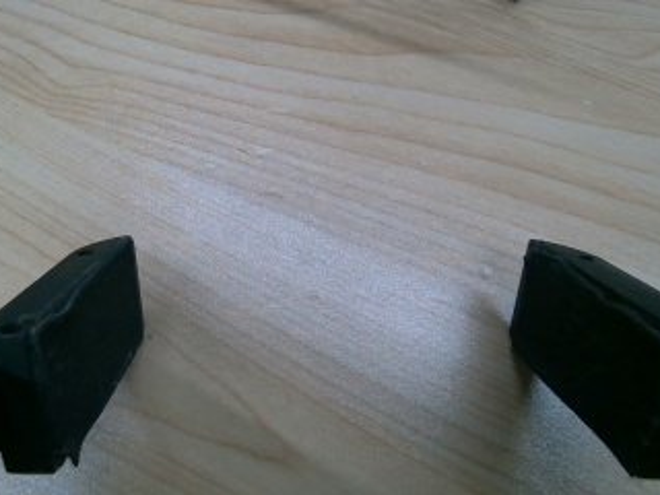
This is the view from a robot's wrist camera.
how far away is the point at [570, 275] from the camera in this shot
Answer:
Roughly 7.8 cm.
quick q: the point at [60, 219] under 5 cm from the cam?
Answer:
no
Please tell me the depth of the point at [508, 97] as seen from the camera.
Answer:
It's about 13.7 cm away.
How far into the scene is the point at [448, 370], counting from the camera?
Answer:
Looks like 10.0 cm.
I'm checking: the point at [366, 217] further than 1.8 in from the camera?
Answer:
yes
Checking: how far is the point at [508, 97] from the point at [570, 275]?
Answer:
Roughly 7.8 cm in a straight line.
